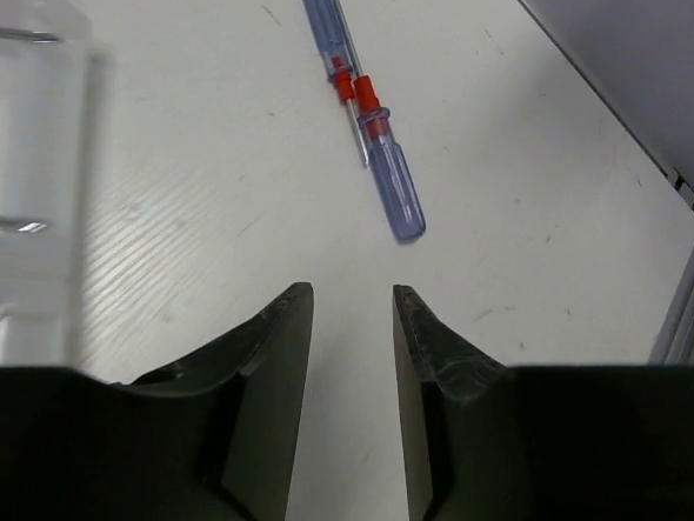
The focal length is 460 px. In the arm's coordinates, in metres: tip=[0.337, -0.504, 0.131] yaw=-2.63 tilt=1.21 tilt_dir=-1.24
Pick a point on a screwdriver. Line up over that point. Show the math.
Screwdriver: pixel (388, 162)
Going straight down, the gripper lands at: (270, 326)
Gap right in the picture ≈ 0.061 m
Gap up in the picture ≈ 0.098 m
Picture right, in the arm's axes = (cos(yaw), sin(yaw)) = (cos(-2.63), sin(-2.63)) = (-0.872, -0.490)
Picture up, in the arm's axes = (-sin(yaw), cos(yaw)) = (0.490, -0.872)
Move = gap right × picture right + gap up × picture up = 0.061 × (-0.872, -0.490) + 0.098 × (0.490, -0.872) = (-0.005, -0.115) m
Target = tip + move = (0.337, -0.504) + (-0.005, -0.115) = (0.332, -0.619) m
Length of the move = √((-0.005)² + (-0.115)²) = 0.115 m
Lined up already (within 0.02 m)? 0.115 ≥ 0.02, so no
